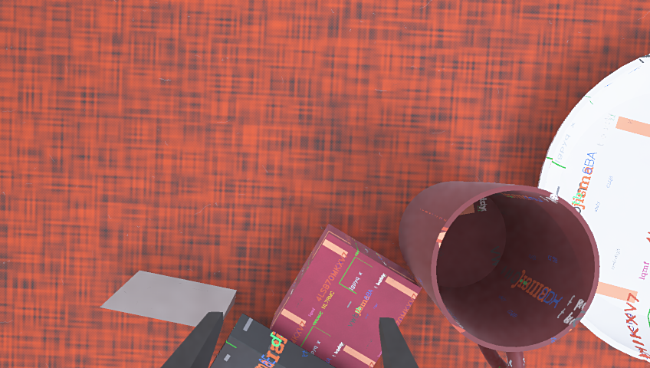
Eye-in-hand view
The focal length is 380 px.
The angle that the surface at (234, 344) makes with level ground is 43°.
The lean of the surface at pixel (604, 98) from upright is 50°.
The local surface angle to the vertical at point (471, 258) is 90°.
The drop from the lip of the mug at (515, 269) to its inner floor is 4.1 in.
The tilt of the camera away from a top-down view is 3°.
